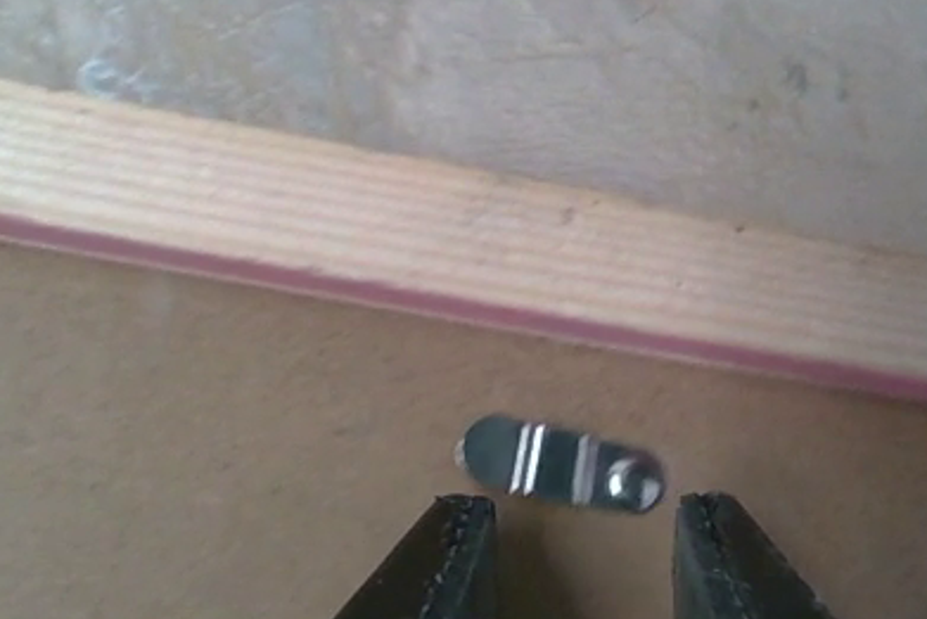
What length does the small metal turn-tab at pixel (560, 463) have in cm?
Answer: Roughly 2.5 cm.
